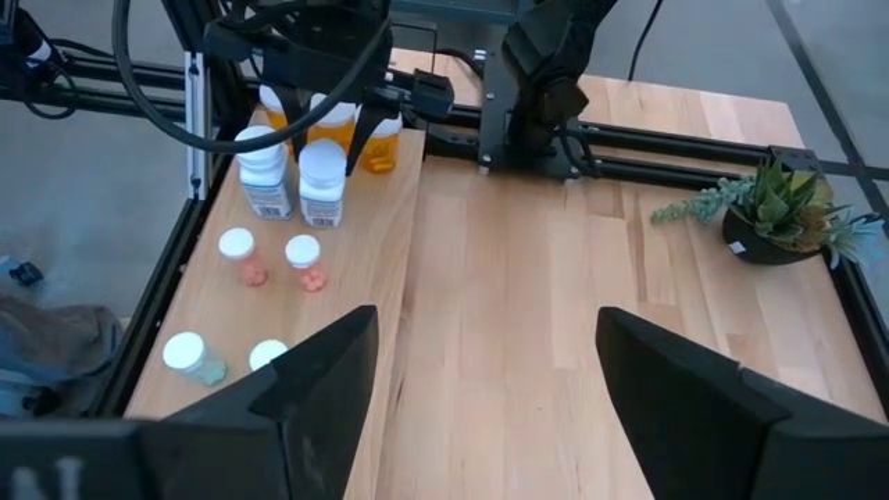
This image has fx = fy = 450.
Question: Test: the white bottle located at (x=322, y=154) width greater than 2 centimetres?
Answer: yes

